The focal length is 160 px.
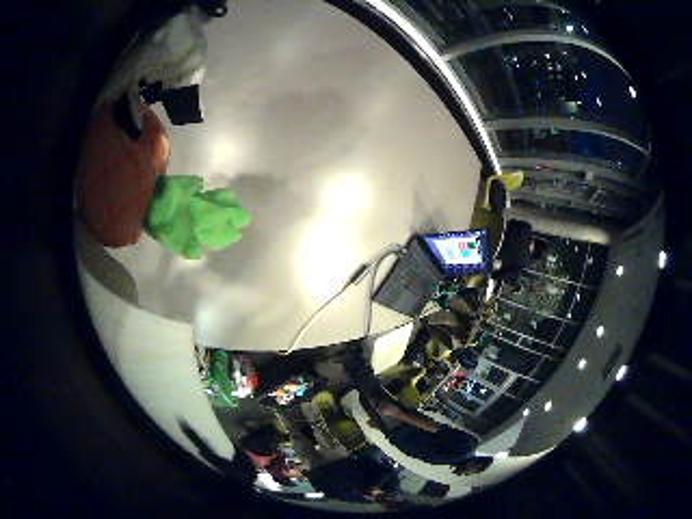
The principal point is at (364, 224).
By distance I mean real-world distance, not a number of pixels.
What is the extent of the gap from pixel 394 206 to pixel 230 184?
1.304ft

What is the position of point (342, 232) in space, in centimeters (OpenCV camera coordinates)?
(-5.7, 3.6, 37.7)

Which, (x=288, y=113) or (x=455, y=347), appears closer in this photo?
(x=288, y=113)

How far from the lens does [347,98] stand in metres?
0.32

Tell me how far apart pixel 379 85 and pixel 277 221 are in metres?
0.42

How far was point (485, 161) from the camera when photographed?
249.1 centimetres

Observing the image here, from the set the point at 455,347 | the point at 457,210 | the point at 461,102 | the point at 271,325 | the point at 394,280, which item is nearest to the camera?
the point at 271,325

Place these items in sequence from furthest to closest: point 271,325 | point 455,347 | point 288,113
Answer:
point 455,347 > point 271,325 > point 288,113

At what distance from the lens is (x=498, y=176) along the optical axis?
1640mm

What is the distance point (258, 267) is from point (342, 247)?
192 millimetres

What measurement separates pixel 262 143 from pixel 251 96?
0.10 meters

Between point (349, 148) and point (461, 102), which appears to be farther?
point (461, 102)

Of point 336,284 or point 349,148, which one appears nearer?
point 349,148

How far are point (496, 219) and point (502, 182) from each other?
3.800ft

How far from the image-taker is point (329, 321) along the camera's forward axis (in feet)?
1.29

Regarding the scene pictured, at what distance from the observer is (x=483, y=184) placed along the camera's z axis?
8.096 ft

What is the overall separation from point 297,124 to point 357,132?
14.1cm

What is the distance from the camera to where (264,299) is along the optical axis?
28.6 centimetres

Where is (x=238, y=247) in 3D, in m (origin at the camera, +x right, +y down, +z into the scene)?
(-0.237, 0.057, 0.249)

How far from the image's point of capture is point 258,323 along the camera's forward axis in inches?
10.98

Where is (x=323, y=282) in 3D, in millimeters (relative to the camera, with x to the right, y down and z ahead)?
(-105, 156, 366)

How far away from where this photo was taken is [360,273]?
41.3cm

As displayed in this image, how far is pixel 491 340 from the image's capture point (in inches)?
125.29
